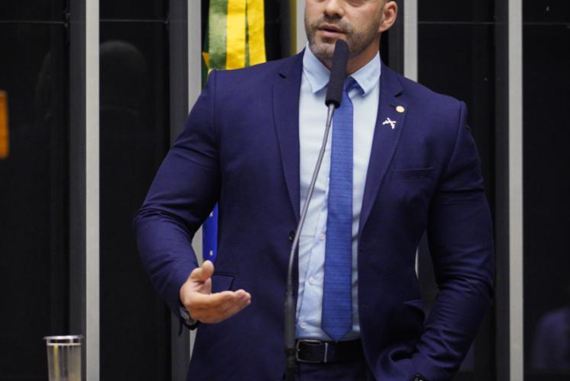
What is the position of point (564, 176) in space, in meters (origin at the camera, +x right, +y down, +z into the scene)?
(1.15, -0.06, 10.56)

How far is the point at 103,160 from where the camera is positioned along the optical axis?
1013 centimetres

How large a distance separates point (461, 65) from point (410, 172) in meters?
5.62

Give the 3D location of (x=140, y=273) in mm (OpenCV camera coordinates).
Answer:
(-568, 327, 10074)

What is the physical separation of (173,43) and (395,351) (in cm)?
529

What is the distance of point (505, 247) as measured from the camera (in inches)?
402

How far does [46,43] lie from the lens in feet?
32.9

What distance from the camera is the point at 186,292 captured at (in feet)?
13.8

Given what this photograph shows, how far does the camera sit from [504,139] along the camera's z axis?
1028 cm

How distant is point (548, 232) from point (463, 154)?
5469 millimetres

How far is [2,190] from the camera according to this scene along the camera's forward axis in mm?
9969

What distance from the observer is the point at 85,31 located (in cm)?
961

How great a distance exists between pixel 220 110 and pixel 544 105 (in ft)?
18.7

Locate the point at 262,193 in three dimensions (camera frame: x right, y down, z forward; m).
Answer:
(-0.04, 0.01, 4.82)

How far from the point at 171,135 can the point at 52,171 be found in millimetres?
489

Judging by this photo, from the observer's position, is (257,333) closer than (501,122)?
Yes

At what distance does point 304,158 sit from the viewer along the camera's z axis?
191 inches

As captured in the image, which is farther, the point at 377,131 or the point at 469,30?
the point at 469,30

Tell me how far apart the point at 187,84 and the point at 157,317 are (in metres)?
0.98

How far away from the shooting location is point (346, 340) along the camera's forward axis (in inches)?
186

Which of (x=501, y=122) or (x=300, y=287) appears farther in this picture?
(x=501, y=122)
